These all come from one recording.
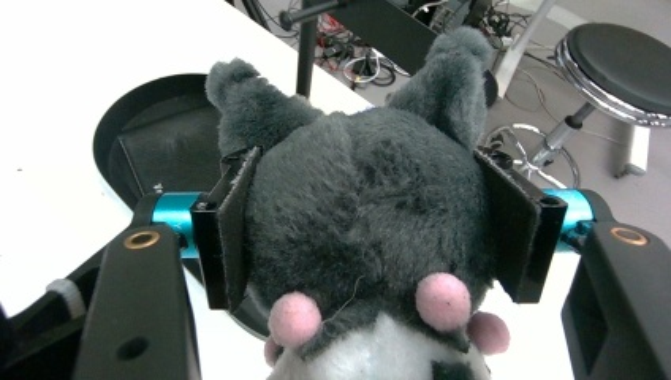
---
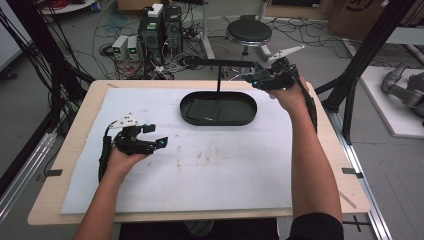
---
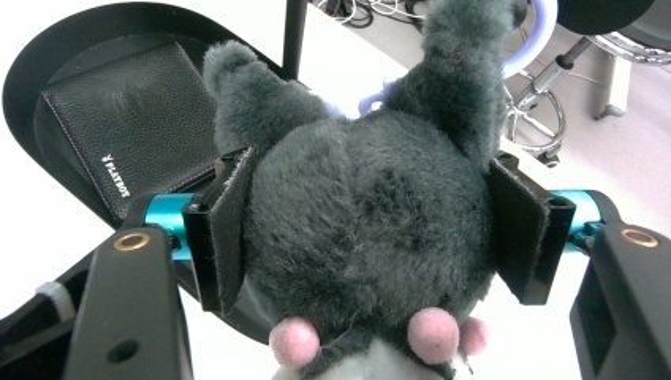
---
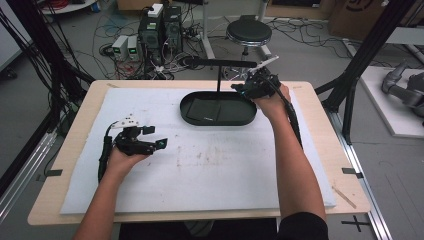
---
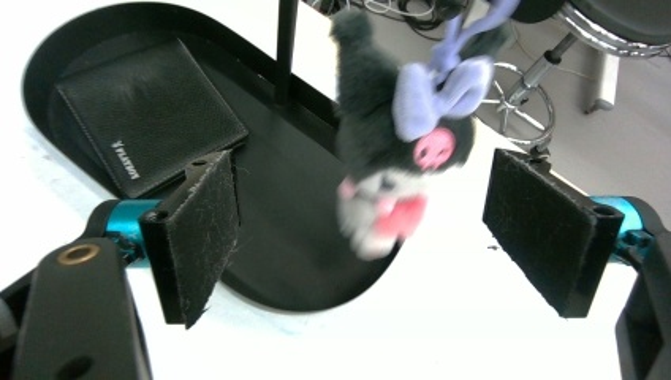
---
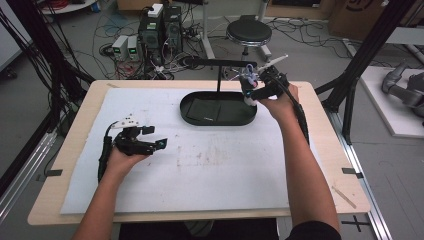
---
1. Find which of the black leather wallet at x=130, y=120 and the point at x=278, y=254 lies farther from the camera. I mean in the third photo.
The black leather wallet at x=130, y=120 is further.
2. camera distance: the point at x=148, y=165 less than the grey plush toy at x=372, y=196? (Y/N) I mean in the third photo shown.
N
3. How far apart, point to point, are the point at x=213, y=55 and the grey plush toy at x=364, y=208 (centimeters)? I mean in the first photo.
~39.0 cm
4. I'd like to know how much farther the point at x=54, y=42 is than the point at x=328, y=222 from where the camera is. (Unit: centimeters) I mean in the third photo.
Around 15.1 cm deeper.
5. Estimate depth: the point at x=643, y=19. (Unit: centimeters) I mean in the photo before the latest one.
Looks like 69.9 cm.
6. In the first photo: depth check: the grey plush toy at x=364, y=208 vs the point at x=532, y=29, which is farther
The point at x=532, y=29 is further.
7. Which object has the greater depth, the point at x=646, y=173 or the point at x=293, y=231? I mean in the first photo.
The point at x=646, y=173, by depth.
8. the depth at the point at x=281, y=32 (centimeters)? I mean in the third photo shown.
The depth is 31.3 cm.
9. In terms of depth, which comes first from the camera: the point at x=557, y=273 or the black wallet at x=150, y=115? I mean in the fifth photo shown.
The point at x=557, y=273, by the look of it.
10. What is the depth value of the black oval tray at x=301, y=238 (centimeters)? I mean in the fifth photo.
Somewhere near 25.0 cm.
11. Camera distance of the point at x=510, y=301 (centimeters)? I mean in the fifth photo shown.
Estimated at 26.3 cm.
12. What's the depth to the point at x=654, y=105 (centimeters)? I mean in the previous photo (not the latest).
It's roughly 137.5 cm from the lens.
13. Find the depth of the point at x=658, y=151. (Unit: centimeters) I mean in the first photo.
I'd say 137.5 cm.
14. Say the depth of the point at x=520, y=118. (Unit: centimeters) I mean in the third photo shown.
It's roughly 107.3 cm from the lens.
